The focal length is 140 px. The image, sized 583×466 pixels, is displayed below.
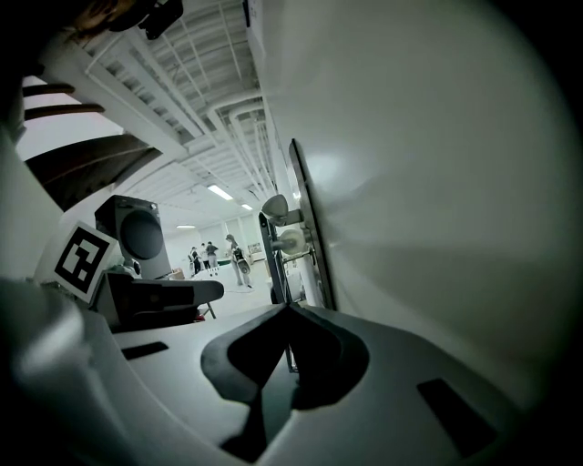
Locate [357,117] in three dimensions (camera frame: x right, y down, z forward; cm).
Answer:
(4.1, -7.0, 6.3)

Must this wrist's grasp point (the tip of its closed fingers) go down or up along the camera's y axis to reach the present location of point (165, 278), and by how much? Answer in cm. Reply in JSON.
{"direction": "down", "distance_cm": 39.6}

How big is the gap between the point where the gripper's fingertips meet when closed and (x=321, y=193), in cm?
12.8

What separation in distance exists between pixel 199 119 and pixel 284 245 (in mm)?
1503

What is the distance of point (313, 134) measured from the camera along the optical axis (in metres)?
0.129

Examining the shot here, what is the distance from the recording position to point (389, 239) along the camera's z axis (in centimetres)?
7.1

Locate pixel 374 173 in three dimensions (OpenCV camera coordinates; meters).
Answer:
(0.050, -0.036, 0.069)

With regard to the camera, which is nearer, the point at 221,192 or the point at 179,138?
the point at 179,138

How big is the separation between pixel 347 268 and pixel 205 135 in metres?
1.944

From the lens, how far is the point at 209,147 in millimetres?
1475

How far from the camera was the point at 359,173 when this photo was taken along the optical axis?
3.24 inches

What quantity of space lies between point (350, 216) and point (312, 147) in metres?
0.096

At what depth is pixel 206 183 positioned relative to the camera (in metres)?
2.709

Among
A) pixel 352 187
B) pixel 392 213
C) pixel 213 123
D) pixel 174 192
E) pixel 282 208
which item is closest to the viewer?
pixel 392 213

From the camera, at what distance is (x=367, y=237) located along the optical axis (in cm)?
9.4

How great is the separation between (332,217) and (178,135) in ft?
7.213

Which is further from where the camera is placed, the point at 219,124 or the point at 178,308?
the point at 219,124

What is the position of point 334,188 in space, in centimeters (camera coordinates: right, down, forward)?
(4.4, -4.5, 12.6)

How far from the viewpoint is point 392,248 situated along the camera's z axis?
2.77 inches

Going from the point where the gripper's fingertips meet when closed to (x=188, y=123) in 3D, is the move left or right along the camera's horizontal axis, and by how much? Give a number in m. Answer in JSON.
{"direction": "left", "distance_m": 1.008}

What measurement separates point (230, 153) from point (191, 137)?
2.719ft

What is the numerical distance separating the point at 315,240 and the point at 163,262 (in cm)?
166.7

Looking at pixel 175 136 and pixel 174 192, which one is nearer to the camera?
pixel 175 136

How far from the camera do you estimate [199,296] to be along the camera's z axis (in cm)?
12.4

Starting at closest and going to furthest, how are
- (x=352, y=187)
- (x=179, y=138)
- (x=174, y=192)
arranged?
(x=352, y=187) < (x=179, y=138) < (x=174, y=192)

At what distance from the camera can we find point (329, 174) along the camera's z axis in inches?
4.99

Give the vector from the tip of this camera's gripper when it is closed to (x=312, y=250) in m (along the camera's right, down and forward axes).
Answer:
(0.047, -0.026, 0.125)
